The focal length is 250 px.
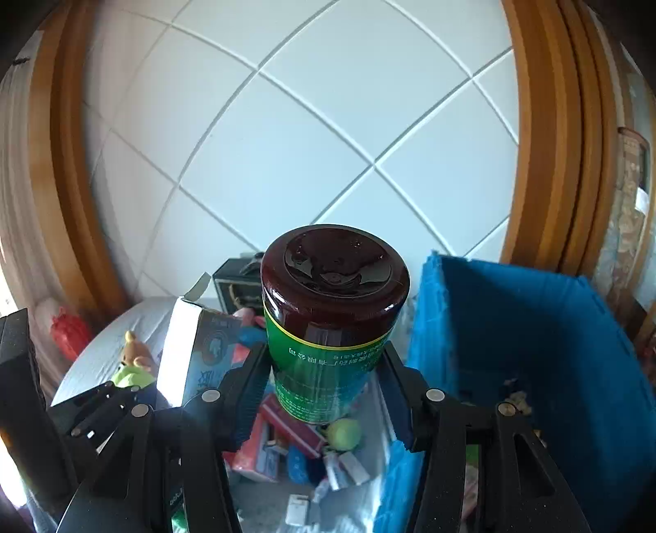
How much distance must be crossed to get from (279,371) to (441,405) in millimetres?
68

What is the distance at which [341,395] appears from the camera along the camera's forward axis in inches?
4.06

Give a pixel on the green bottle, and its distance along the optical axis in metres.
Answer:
(328,349), 0.078 metres

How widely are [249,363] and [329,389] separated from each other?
34 mm

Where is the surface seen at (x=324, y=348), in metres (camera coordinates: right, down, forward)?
(0.000, 0.022, 0.078)

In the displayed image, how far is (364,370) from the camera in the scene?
0.09 m

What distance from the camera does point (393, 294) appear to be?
7.7 centimetres

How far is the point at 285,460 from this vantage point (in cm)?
33.0

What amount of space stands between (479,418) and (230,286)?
62.7cm

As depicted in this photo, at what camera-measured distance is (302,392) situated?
0.333 ft

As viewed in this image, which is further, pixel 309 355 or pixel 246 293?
pixel 246 293

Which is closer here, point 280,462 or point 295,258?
point 295,258

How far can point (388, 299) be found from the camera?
7.6 cm

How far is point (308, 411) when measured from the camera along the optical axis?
0.374ft

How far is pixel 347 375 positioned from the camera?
0.09 m

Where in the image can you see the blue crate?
(533,349)

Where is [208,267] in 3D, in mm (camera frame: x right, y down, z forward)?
(-387, -35, 776)

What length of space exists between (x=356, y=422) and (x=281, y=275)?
0.42 meters
